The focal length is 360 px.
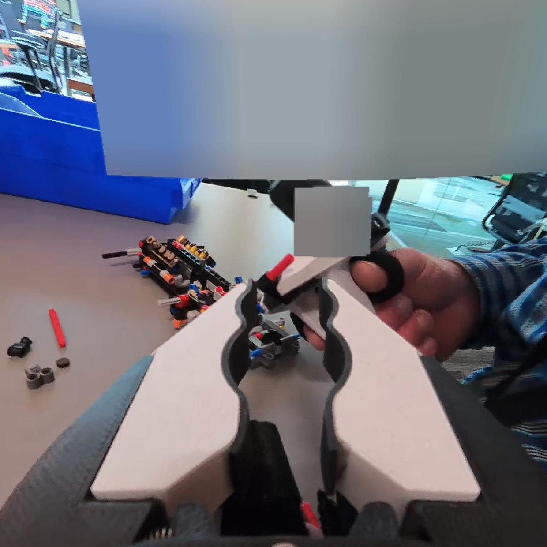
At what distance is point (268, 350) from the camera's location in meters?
0.280

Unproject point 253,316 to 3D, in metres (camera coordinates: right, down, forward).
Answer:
(-0.007, 0.017, 0.129)

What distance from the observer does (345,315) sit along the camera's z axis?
0.354 ft

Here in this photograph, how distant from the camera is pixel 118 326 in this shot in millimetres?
298

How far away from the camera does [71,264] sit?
0.371 meters

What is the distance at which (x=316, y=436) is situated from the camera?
0.758 ft

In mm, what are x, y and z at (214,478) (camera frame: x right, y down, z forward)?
(-11, 40, 64)

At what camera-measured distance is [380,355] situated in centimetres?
9.0

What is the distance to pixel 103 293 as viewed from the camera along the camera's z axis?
337mm

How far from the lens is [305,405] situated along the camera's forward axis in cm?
25.5

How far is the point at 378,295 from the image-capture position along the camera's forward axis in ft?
0.735

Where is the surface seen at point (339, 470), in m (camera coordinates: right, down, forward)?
(0.013, 0.040, 0.066)
